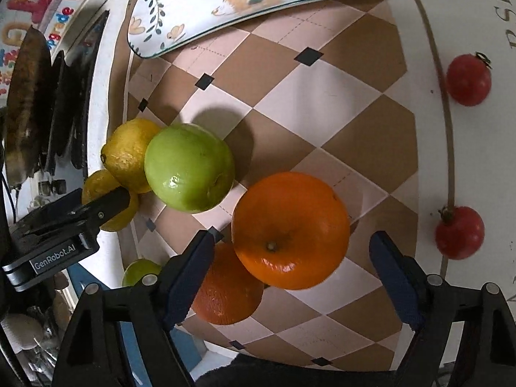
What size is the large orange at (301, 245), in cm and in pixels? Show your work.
Actual size ≈ 5.9 cm
Edge pixels: (255, 184), (326, 278)
Size in the image = √((326 - 255)² + (278 - 184)²) = 118 px
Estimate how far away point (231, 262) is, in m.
0.124
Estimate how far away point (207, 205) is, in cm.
12.4
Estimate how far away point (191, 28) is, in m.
0.149
